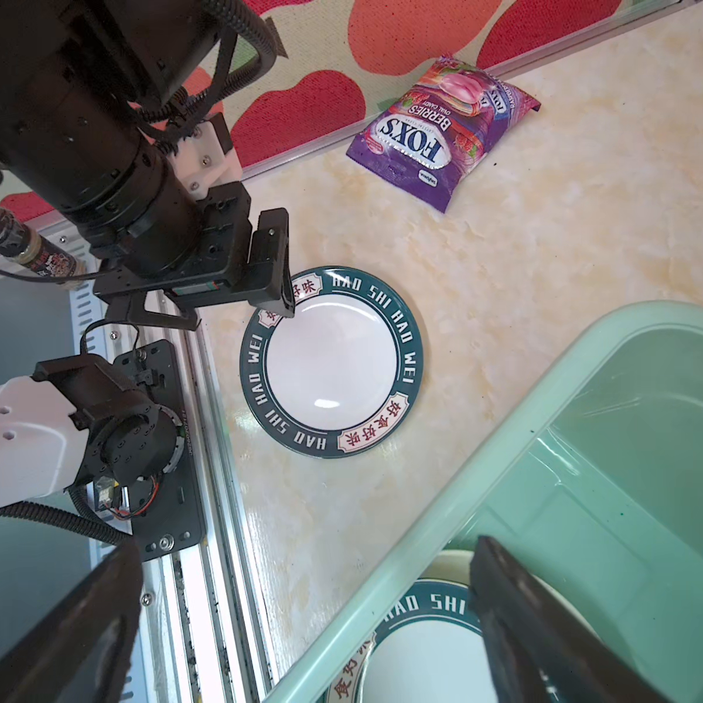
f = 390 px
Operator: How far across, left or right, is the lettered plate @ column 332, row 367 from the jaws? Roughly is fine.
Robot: right by 3 centimeters
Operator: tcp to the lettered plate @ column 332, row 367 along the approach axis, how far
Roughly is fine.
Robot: about 28 centimeters
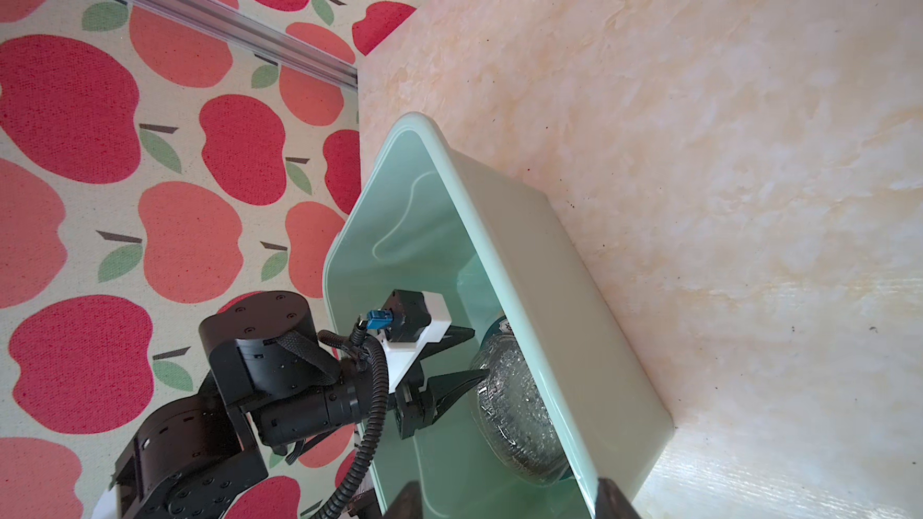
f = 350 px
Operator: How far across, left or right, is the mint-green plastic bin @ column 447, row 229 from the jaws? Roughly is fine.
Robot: left by 7 centimeters
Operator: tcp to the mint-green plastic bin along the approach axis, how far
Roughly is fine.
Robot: about 36 centimeters
